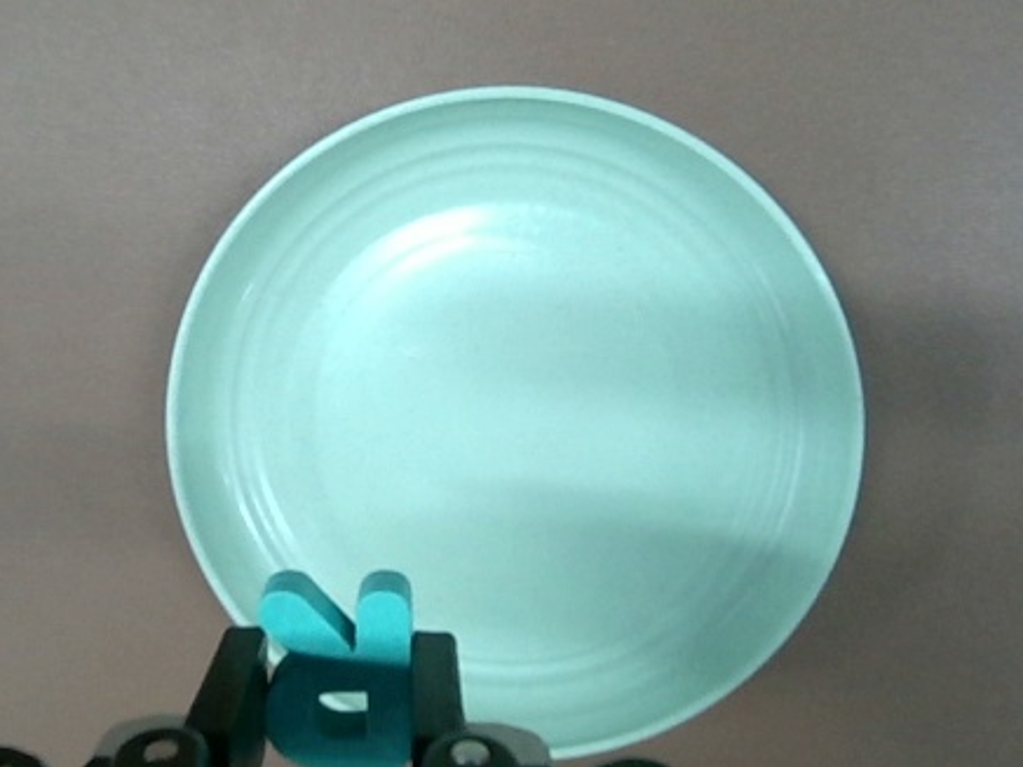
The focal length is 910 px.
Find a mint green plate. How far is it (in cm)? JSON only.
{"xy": [515, 355], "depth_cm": 28.0}
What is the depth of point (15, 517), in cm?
31.9
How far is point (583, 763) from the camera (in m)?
0.301
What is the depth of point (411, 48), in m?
0.275
